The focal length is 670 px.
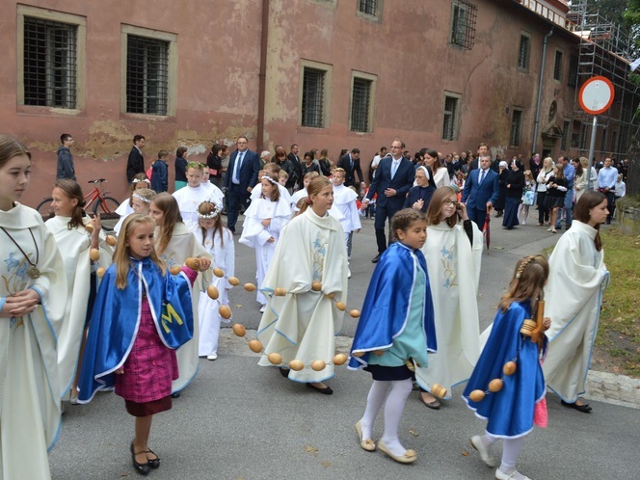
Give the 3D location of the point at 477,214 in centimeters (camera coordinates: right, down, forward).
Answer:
(272, -44, 1161)

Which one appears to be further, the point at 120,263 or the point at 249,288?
the point at 249,288

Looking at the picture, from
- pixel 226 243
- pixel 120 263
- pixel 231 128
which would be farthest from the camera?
pixel 231 128

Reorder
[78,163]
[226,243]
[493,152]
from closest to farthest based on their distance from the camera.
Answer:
[226,243] → [78,163] → [493,152]

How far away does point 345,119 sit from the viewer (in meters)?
21.1

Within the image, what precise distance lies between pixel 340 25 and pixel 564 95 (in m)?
20.8

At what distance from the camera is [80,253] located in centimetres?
492

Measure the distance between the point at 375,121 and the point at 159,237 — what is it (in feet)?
58.6

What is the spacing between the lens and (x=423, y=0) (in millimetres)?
23845

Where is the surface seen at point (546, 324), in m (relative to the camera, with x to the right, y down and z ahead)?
(1.41, 0.53, 4.21)

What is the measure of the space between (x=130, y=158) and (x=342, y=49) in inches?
343

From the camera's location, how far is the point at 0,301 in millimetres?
3130

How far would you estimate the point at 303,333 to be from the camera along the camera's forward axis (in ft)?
18.5

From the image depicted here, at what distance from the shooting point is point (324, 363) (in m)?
4.59

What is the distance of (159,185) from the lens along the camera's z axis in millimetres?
13769

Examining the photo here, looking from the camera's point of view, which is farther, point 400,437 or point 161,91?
point 161,91

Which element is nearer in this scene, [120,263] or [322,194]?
[120,263]

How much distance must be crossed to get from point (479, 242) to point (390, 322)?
215 centimetres

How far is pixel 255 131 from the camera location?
17.8 metres

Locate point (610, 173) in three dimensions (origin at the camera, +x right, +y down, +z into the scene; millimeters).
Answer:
(8257, -1903, 19135)

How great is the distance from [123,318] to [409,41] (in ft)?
69.8

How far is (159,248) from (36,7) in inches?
380

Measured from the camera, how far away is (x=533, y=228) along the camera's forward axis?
56.8 ft
